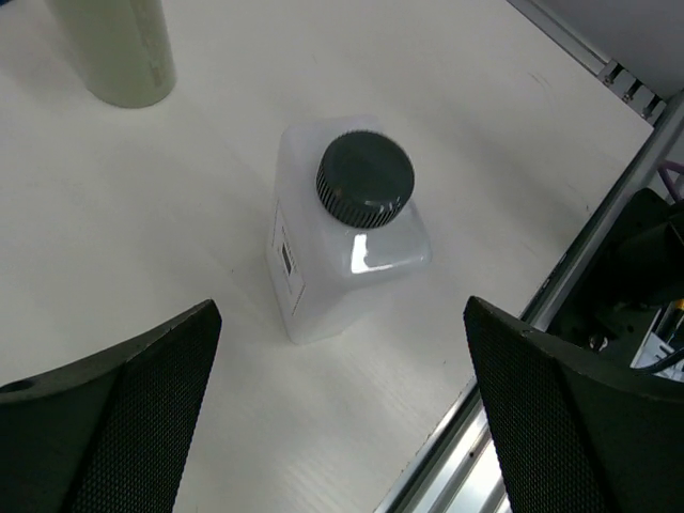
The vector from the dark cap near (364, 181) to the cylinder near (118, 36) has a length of 23 centimeters.
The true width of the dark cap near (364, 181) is 3 centimeters.
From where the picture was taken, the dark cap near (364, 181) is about 15 centimeters away.
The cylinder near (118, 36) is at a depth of 27 centimeters.
